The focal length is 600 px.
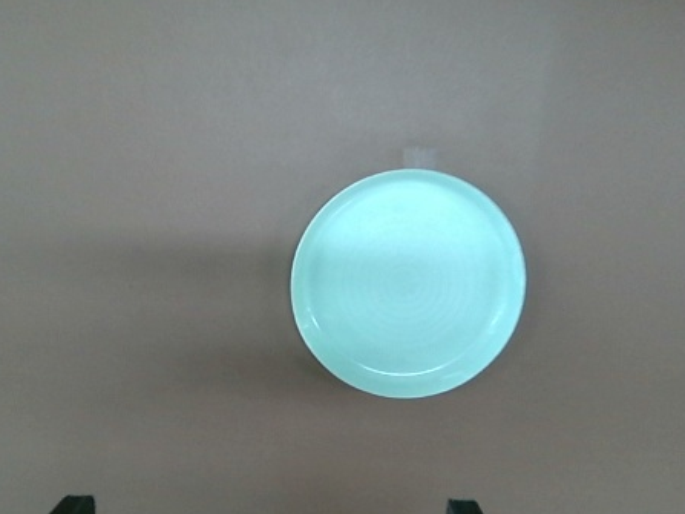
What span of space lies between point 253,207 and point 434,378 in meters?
0.20

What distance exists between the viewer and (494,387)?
506 millimetres

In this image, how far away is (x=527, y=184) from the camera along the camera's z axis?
481 millimetres

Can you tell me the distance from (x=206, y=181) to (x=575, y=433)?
0.38 meters

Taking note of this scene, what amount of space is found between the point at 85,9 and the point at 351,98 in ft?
0.70

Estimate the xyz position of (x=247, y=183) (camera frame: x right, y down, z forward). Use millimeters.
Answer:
(-76, -58, 471)

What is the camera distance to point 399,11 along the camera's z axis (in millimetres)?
456

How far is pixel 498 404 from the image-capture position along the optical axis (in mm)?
508

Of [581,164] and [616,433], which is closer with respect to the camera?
[581,164]

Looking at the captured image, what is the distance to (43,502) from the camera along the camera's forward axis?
19.90 inches

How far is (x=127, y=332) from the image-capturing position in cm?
48.5

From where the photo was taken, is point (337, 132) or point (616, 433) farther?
point (616, 433)

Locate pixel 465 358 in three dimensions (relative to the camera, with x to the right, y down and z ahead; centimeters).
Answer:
(10.1, 8.4, 49.5)

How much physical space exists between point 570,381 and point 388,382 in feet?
0.51

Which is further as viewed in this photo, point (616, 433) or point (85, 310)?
point (616, 433)

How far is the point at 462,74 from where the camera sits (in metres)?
0.47

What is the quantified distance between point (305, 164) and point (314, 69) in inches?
2.82

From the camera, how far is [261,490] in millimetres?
511

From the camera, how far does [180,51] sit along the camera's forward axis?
453mm

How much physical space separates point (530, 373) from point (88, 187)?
39.5 centimetres

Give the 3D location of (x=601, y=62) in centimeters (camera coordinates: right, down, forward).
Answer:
(19.6, -14.7, 46.8)
